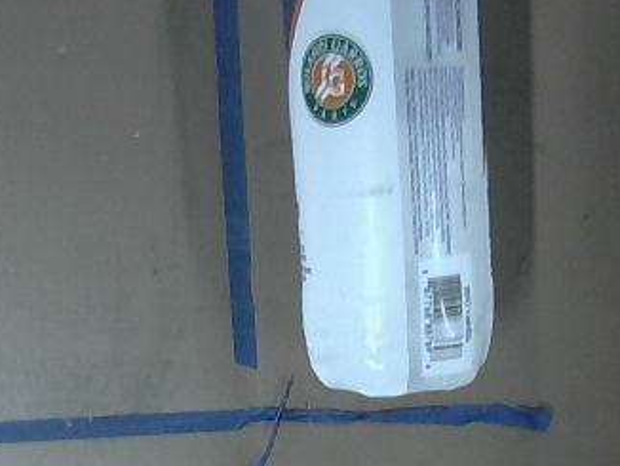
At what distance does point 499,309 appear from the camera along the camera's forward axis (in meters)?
0.391

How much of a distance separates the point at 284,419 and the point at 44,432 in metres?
0.107

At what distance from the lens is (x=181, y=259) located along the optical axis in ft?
1.272

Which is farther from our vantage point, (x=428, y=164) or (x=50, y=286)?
(x=50, y=286)

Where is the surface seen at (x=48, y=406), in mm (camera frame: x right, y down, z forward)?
(-116, 77, 392)

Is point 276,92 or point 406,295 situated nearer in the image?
point 406,295

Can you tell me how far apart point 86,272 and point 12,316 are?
0.038m

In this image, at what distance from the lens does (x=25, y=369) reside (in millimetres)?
391

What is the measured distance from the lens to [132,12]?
1.245 ft

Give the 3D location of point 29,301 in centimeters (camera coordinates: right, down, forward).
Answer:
(-12.1, 3.0, 38.9)

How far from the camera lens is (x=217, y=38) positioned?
381 millimetres

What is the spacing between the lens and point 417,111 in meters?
0.311

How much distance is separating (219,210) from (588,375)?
18.2 centimetres

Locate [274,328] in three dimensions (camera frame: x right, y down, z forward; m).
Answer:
(-0.016, 0.042, 0.391)

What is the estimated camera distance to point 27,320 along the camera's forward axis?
389mm

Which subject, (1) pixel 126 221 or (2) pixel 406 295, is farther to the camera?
(1) pixel 126 221

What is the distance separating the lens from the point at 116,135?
15.10 inches

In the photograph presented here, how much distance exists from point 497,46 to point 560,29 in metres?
0.028

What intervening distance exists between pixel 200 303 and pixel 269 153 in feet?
0.236

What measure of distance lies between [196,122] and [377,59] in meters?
0.104

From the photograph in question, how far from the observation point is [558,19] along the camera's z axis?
1.249ft
